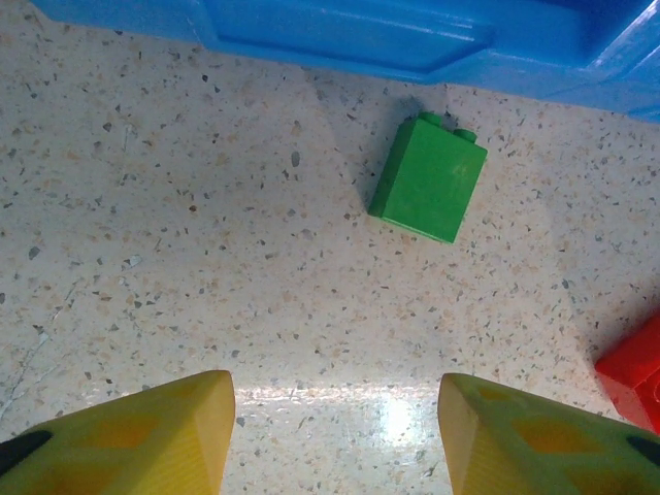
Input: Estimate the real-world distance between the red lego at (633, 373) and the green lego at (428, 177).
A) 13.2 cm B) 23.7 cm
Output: A) 13.2 cm
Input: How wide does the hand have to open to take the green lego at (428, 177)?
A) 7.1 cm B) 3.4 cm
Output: B) 3.4 cm
